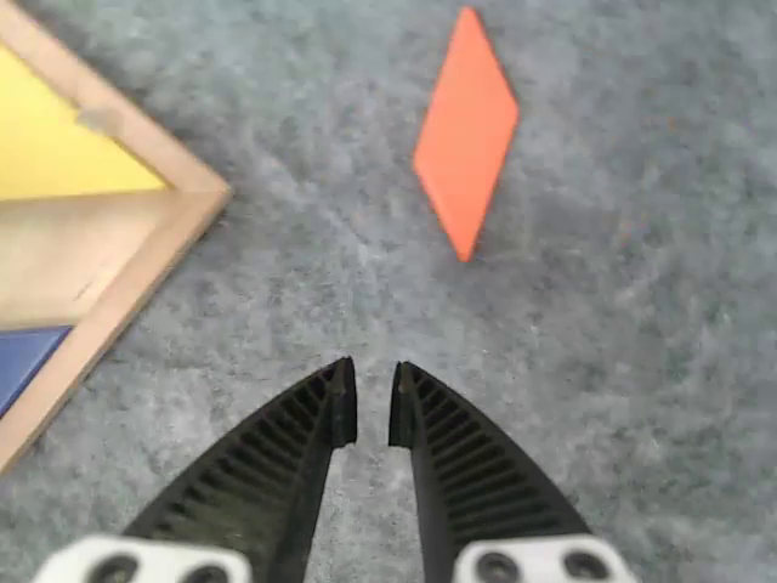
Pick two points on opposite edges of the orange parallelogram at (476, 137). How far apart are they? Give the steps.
Actual size ≈ 2.8 cm
Edges: (424, 120), (509, 148)
Size in pixels = √((509 − 424)² + (148 − 120)²) = 89 px
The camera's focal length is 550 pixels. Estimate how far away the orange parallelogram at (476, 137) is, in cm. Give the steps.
Depth = focal length × actual size ÷ size in pixels = 550 × 2.8 ÷ 89 = 17.3 cm
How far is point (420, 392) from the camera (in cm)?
12.2
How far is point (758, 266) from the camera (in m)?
0.183
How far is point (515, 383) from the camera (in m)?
0.184
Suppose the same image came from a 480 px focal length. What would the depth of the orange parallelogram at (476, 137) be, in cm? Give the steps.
Depth = focal length × actual size ÷ size in pixels = 480 × 2.8 ÷ 89 = 15.1 cm
